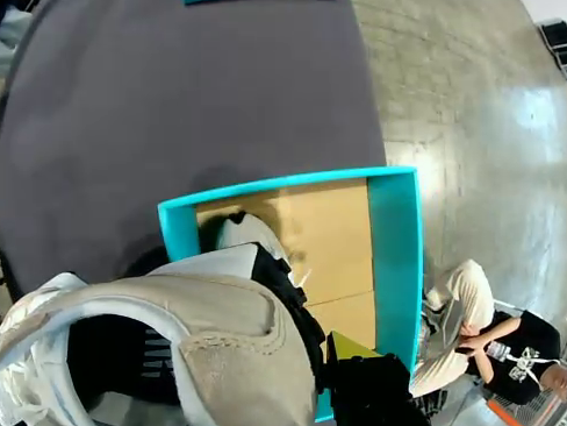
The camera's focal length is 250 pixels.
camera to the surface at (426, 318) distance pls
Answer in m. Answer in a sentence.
Its depth is about 1.188 m.
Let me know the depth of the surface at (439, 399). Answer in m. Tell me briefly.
Roughly 1.309 m.
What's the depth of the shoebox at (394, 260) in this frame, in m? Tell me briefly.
0.340 m or so.
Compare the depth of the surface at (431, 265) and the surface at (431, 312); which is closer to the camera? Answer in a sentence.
The nearer one is the surface at (431, 312).
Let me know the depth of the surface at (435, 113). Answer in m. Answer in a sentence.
Its depth is about 1.265 m.
